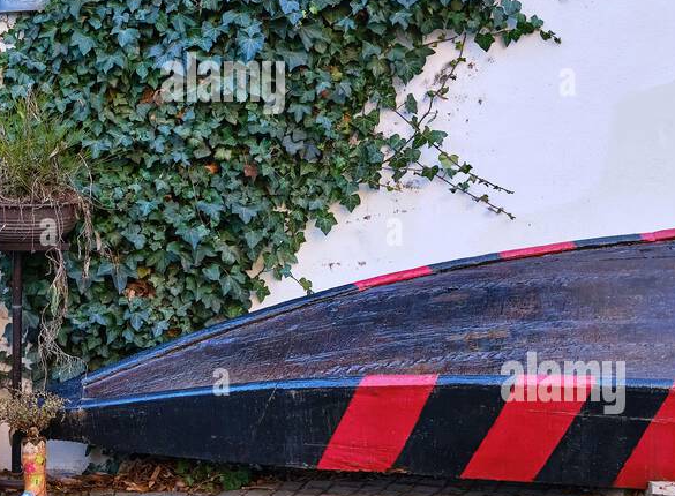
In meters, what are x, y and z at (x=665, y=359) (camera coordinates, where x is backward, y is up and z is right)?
(-4.81, -0.39, 1.16)

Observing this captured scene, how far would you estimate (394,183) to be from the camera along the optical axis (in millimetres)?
5272

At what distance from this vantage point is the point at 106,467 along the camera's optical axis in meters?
5.20

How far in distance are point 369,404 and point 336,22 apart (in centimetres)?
153

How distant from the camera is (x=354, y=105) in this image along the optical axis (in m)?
5.21

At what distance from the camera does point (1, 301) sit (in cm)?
514

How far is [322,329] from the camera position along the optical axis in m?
4.96

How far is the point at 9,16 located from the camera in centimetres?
508

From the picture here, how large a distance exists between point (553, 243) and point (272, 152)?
1166 mm

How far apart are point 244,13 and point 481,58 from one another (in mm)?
977

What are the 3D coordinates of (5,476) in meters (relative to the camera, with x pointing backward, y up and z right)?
(-5.14, -0.90, -1.31)

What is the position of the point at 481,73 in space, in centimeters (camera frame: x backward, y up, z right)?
(-526, 70, 58)

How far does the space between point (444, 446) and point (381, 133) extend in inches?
52.0

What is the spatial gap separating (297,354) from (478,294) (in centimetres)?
76

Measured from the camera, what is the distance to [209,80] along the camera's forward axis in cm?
510

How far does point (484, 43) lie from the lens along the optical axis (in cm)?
521

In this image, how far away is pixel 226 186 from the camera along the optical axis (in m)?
5.14

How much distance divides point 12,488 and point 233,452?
37.0 inches
